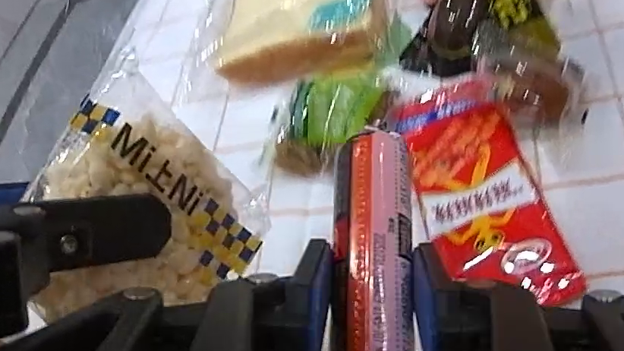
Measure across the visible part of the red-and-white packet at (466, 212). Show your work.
Actual span ≈ 5.6 cm
Opposite edges: (428, 231), (534, 179)
Apparent span = √((534 - 428)² + (231 - 179)²) = 118 px
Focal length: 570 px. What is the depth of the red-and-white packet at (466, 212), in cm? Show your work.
Depth = focal length · actual span / apparent span = 570 · 5.6 / 118 = 27.1 cm
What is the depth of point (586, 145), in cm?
27.3
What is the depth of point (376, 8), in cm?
34.9
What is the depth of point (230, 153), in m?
0.342
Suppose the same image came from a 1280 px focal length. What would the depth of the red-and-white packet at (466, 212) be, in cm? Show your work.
Depth = focal length · actual span / apparent span = 1280 · 5.6 / 118 = 60.7 cm
